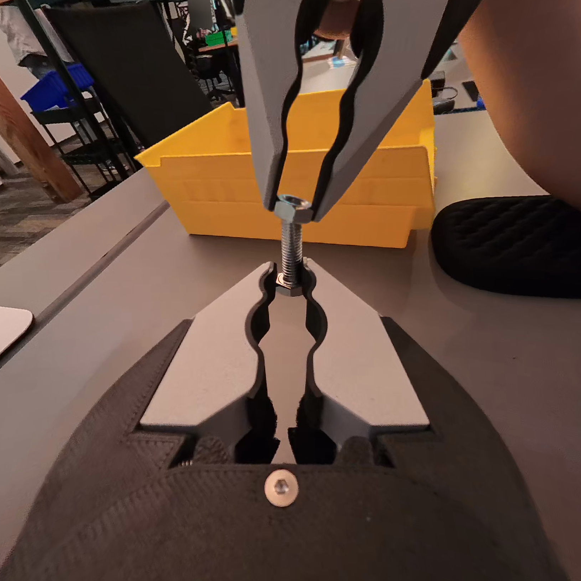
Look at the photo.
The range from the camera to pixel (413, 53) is 10 cm.
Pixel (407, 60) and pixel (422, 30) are 1 cm apart.
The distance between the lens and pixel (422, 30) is 10 cm.
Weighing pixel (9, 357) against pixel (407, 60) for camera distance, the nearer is pixel (407, 60).
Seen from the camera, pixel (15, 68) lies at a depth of 358 cm.
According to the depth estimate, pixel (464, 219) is 27 cm from the camera.
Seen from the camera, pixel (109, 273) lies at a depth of 34 cm.
